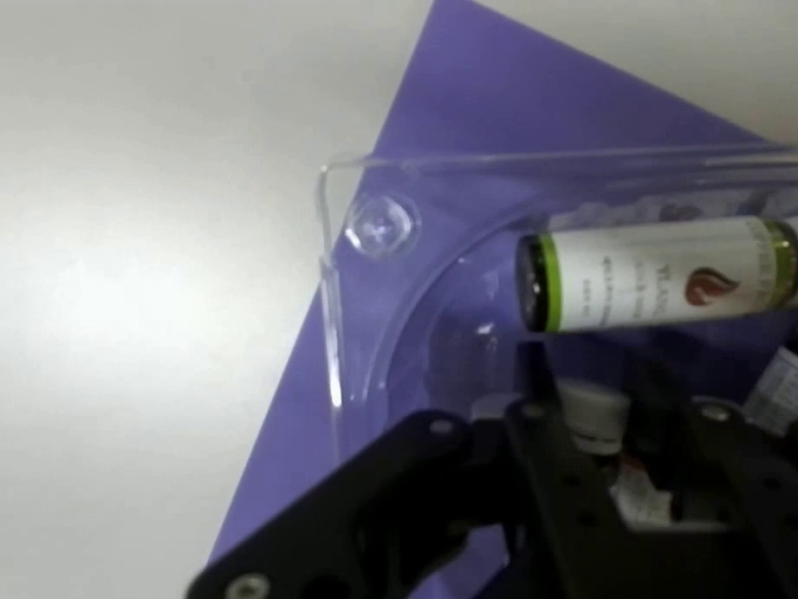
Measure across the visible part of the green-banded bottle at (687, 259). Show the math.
Physical span ≈ 2.4 cm
Opposite edges: (684, 221), (693, 321)
Apparent span = √((693 - 684)² + (321 - 221)²) = 100 px
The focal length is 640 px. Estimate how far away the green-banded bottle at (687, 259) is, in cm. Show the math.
Distance = focal length × physical span / apparent span = 640 × 2.4 / 100 = 15.4 cm
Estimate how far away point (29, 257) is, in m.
0.179
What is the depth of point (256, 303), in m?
0.186
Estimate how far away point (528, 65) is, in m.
0.185
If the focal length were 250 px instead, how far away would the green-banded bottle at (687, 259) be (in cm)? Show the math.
Distance = focal length × physical span / apparent span = 250 × 2.4 / 100 = 6.0 cm
